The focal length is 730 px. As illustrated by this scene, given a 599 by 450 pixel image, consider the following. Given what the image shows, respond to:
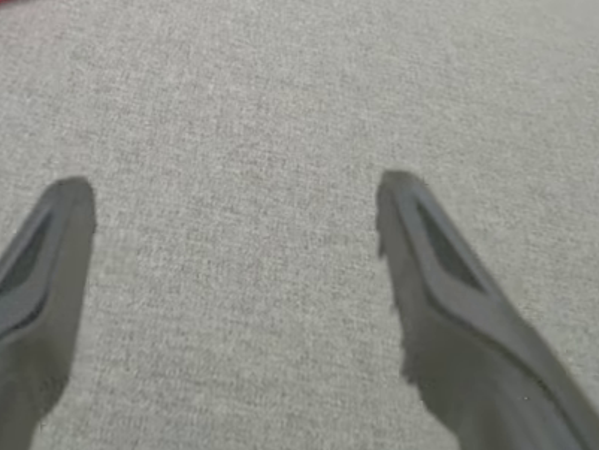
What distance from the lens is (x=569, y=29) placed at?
1.228 feet

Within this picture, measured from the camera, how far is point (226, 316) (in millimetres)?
199

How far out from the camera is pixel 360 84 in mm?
281

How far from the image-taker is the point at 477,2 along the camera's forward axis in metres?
0.366

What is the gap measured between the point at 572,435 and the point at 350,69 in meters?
0.229

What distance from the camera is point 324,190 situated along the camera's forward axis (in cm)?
23.8

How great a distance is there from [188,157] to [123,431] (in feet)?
0.291

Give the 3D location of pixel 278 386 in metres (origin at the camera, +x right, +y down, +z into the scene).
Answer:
(-0.006, 0.041, 0.193)

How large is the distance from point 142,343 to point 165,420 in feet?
0.067

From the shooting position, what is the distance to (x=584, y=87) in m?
0.333

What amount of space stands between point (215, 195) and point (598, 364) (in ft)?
0.405

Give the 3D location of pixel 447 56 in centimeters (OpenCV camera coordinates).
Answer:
(6.4, -7.3, 31.6)

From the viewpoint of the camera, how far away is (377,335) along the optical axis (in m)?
0.211

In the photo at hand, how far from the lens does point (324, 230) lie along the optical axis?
0.748 ft

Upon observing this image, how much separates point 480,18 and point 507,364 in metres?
0.306

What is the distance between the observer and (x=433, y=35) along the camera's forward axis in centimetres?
32.4

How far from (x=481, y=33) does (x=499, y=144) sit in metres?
0.083

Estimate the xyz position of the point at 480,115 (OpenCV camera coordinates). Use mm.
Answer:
(70, -43, 290)
